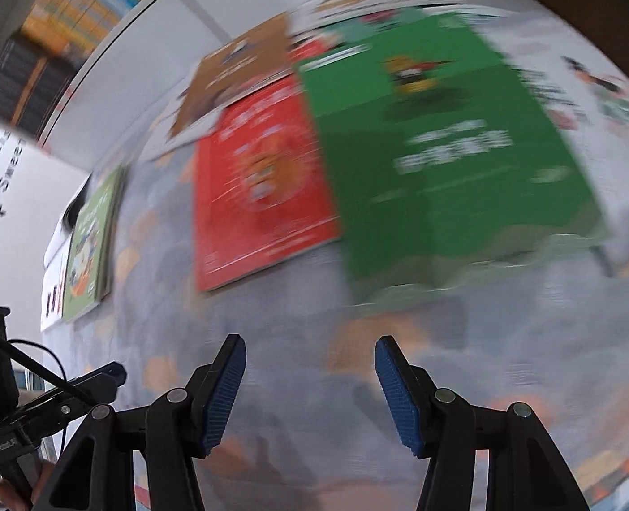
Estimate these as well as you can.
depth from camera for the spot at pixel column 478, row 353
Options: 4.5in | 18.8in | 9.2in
4.5in
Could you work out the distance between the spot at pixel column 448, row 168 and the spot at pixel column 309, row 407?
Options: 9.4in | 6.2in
6.2in
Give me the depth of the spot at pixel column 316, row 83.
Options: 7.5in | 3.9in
7.5in
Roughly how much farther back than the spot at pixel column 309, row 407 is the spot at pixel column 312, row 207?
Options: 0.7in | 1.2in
1.2in
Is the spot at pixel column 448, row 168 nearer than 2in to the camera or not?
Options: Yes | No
No
